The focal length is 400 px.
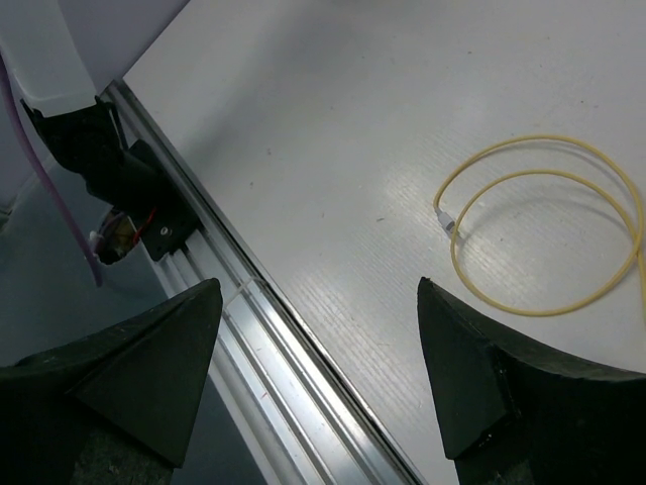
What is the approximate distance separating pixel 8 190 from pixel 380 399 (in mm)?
719

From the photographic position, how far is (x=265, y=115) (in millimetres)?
462

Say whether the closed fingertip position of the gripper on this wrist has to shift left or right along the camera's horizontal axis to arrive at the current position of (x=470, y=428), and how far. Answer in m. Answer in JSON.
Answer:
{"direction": "right", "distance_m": 0.037}

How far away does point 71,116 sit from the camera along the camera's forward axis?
0.369m

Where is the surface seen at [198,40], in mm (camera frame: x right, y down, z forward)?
(-200, -300, 593)

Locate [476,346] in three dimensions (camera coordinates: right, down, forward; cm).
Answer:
(3.1, 2.3, 8.5)

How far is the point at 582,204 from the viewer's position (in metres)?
0.278

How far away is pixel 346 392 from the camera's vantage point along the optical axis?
0.307 metres

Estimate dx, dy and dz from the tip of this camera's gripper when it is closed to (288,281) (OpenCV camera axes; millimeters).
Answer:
(-34, 19, 217)

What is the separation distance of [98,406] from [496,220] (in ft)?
0.944

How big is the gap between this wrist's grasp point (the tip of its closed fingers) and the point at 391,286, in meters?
0.180

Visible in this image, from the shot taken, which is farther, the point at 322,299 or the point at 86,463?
the point at 322,299

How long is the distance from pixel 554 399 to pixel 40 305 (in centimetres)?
63.7

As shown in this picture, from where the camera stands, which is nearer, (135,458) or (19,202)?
(135,458)

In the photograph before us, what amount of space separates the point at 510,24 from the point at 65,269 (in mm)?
600

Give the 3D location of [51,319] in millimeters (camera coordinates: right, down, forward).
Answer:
(-360, 102, 506)

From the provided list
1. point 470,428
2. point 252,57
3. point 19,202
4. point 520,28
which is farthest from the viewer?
point 19,202

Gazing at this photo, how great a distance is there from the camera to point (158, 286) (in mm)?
437

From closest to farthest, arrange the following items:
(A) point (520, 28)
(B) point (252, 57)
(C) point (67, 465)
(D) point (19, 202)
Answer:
(C) point (67, 465) → (A) point (520, 28) → (B) point (252, 57) → (D) point (19, 202)

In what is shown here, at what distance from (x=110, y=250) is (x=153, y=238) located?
85mm

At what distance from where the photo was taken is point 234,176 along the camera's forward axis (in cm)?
44.8

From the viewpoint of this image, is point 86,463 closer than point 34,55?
Yes

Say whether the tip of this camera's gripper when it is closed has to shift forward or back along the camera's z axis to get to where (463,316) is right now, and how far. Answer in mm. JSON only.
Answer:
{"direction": "back", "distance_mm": 46}

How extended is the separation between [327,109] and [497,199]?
0.205 metres

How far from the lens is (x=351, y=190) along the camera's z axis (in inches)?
14.58

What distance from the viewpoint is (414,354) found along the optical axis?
29.4 centimetres

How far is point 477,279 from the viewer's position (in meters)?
0.292
